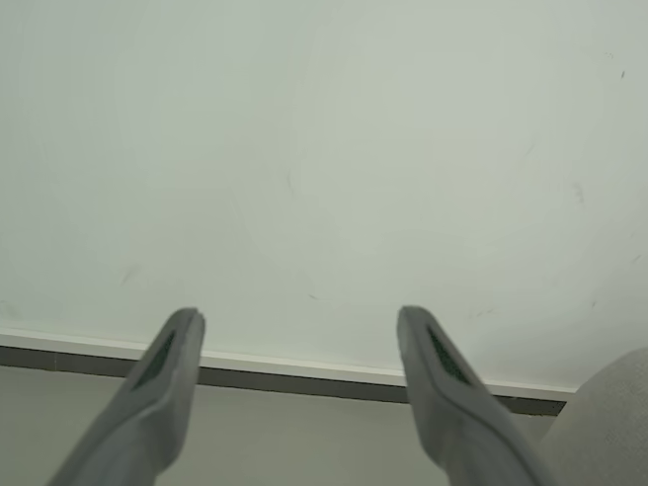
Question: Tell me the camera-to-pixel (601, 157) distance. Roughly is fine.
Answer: 71 centimeters.

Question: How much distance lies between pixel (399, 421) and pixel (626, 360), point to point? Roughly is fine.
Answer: 37 centimeters.

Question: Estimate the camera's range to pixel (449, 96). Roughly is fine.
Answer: 64 centimeters.

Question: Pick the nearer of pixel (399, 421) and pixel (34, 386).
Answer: Pixel (34, 386).

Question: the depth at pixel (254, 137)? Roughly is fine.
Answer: 62 centimeters.

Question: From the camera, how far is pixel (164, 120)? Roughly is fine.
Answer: 59 centimeters.

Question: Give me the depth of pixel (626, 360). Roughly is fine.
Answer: 60 centimeters.

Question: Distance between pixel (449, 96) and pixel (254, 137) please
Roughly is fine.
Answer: 25 centimeters.

